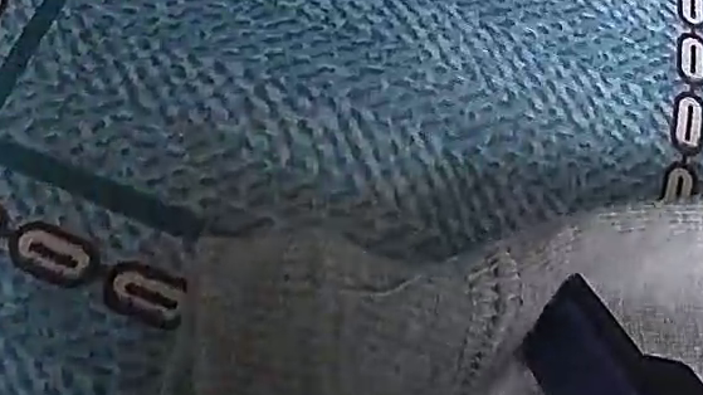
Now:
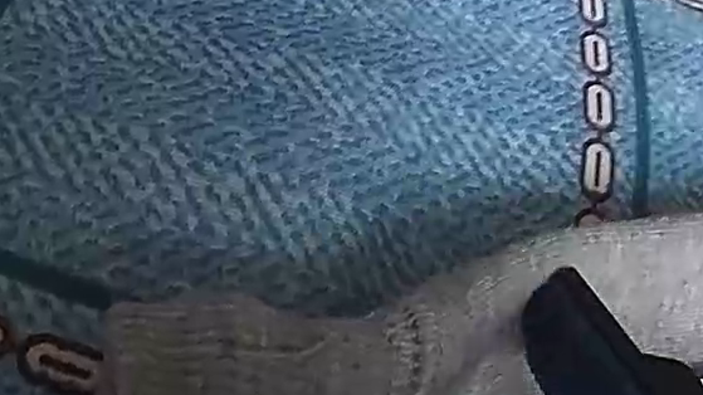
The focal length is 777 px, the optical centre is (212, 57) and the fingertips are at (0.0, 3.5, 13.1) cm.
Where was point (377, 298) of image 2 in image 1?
[464, 240]
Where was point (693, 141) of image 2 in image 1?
out of view
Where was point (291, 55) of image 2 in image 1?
out of view
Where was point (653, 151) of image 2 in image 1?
out of view
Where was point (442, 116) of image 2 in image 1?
[536, 61]
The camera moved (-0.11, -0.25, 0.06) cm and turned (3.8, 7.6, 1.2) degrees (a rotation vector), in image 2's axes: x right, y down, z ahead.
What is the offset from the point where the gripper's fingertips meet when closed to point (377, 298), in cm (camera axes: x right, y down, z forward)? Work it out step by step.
Same point in image 1: (464, 240)
Lens distortion: too large to triangulate
Depth by eye: about 12.3 cm
Right of the camera: about 2.7 cm
Down from the camera: about 4.0 cm
From the fingertips = (right, down, depth) - fingertips = (2.7, 4.0, 12.3) - (0.0, 3.5, 13.1) = (2.7, 0.5, -0.8) cm
Would the fingertips close on that exact spot? maybe
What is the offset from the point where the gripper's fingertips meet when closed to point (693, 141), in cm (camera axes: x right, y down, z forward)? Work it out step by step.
Same point in image 1: out of view, so can't triangulate
Depth by eye: about 15.2 cm
Right of the camera: about 11.0 cm
Down from the camera: about 1.9 cm
From the fingertips = (right, down, depth) - fingertips = (11.0, 1.9, 15.2) - (0.0, 3.5, 13.1) = (11.0, -1.6, 2.1) cm
Would the fingertips close on that exact spot? no
